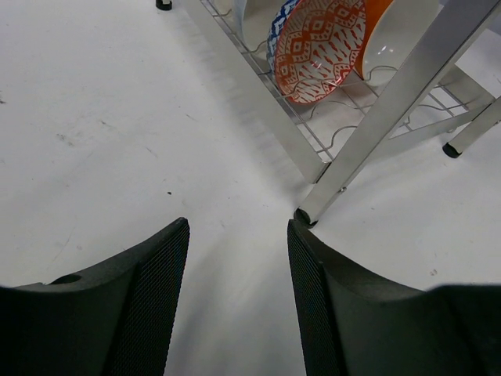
Q1. How far in front of the end effector tip, along its axis, is the white bowl at x=405, y=19 (centimetres)? Format: JSON
A1. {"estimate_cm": 31.9}

Q2. Quick one: is the white bowl at x=405, y=19 leftward of the tool tip? Format: JSON
A2. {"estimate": false}

